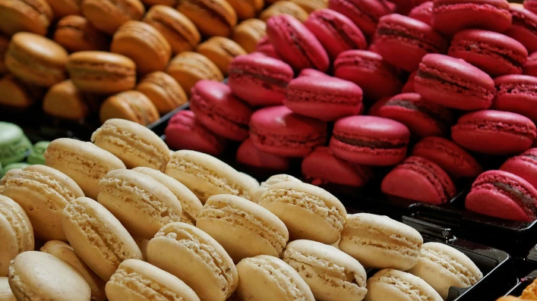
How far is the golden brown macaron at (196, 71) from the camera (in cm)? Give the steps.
Edge pixels: (166, 70), (223, 78)
True size ≈ 3.7 cm
Size in the image = √((223 − 166)² + (78 − 70)²) = 58 px
Focal length ≈ 1670 px
Distance = focal length × true size ÷ size in the image = 1670 × 3.7 ÷ 58 = 106.5 cm
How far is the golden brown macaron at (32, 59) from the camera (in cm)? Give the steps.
Edge pixels: (4, 58), (67, 58)
True size ≈ 4.0 cm
Size in the image = 67 − 4 = 63 px
Distance = focal length × true size ÷ size in the image = 1670 × 4.0 ÷ 63 = 106.0 cm
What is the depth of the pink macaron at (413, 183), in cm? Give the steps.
Edge pixels: (384, 177), (455, 193)
True size ≈ 3.8 cm
Size in the image = √((455 − 384)² + (193 − 177)²) = 73 px
Distance = focal length × true size ÷ size in the image = 1670 × 3.8 ÷ 73 = 86.9 cm
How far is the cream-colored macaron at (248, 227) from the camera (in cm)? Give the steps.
Edge pixels: (204, 204), (280, 255)
True size ≈ 4.1 cm
Size in the image = √((280 − 204)² + (255 − 204)²) = 92 px
Distance = focal length × true size ÷ size in the image = 1670 × 4.1 ÷ 92 = 74.4 cm
